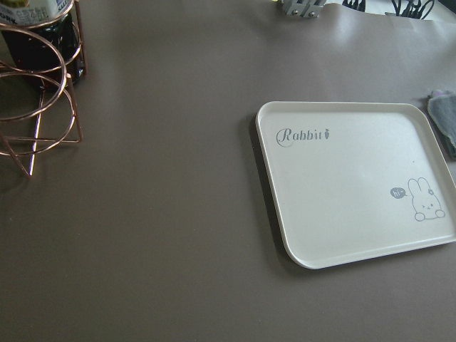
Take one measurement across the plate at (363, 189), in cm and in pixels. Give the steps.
True size ≈ 22.5 cm
Edges: (345, 102), (375, 256)
Size in the image = √((375 − 345)² + (256 − 102)²) = 157 px
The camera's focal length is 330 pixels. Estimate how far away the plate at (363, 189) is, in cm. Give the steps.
Distance from the camera = focal length × true size ÷ size in the image = 330 × 22.5 ÷ 157 = 47.3 cm
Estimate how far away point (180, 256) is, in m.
0.350
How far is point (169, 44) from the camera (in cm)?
44.6
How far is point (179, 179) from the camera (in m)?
0.381
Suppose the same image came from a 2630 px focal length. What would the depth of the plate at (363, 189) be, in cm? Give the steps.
Distance from the camera = focal length × true size ÷ size in the image = 2630 × 22.5 ÷ 157 = 376.9 cm
